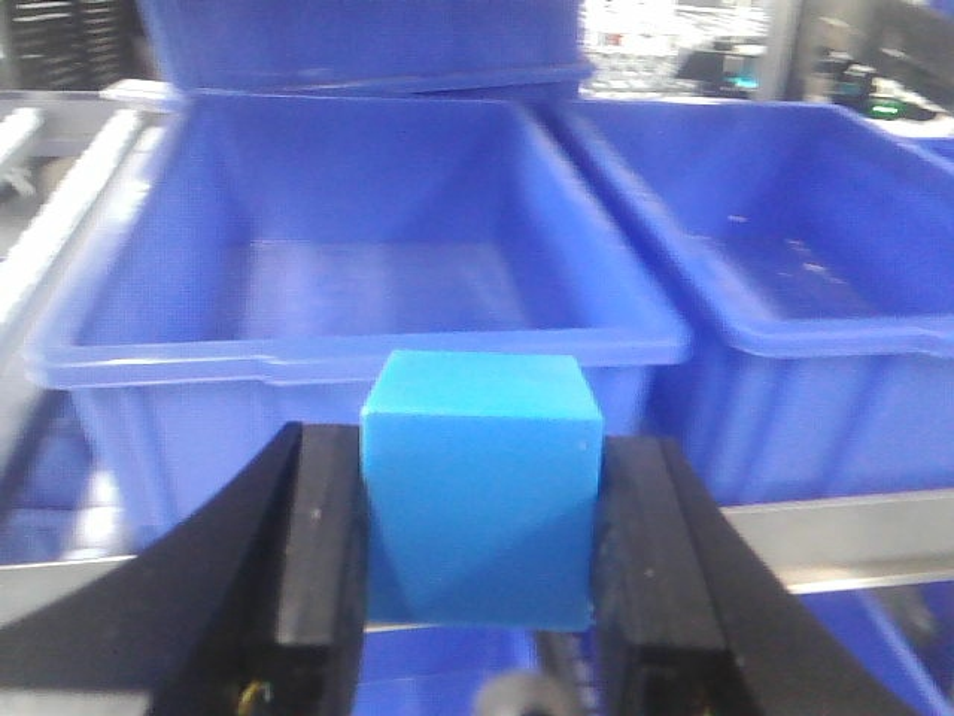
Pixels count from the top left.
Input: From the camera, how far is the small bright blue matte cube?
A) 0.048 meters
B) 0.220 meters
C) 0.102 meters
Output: C) 0.102 meters
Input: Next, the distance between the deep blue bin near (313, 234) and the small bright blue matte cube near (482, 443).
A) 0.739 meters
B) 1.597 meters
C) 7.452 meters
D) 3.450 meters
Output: A) 0.739 meters
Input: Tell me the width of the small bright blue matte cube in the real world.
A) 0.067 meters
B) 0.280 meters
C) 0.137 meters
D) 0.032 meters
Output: D) 0.032 meters
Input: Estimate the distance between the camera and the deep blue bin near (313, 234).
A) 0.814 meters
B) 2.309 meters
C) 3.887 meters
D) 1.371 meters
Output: A) 0.814 meters
